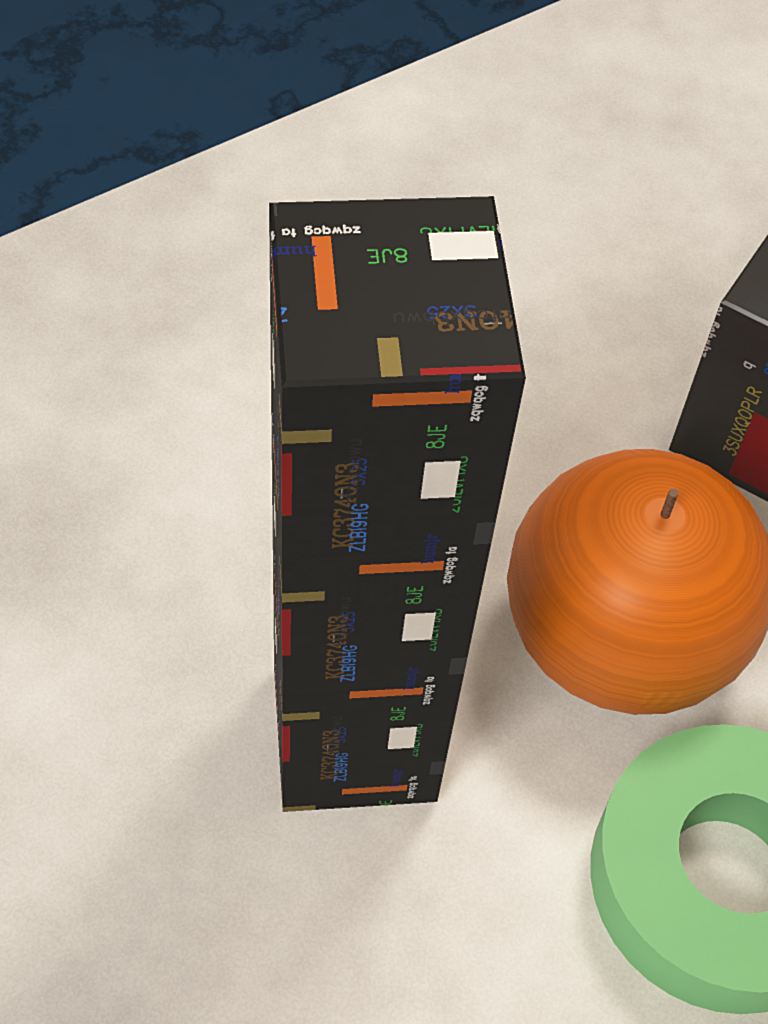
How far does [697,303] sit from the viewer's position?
52.6cm

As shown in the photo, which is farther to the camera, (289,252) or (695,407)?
(695,407)

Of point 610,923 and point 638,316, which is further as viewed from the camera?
point 638,316

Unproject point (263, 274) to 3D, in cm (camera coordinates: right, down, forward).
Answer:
(-4.0, -7.9, 52.3)

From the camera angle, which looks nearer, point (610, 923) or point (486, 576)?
point (610, 923)

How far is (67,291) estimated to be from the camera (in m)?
0.515

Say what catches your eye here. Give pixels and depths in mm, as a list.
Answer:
- box [382, 482]: 292 mm

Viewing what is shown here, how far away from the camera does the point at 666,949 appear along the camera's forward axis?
1.267 feet

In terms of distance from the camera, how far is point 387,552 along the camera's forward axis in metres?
0.313

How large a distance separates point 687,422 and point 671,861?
141mm

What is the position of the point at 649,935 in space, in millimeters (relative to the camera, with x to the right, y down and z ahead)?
(65, 104, 388)

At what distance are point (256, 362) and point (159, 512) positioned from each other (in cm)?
6.4

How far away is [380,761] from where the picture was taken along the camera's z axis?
398 mm

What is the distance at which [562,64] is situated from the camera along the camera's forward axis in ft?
1.926

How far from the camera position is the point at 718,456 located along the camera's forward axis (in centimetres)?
48.0

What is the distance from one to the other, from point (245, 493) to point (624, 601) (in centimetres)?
13.4

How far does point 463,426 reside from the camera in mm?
279

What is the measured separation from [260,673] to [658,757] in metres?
0.112
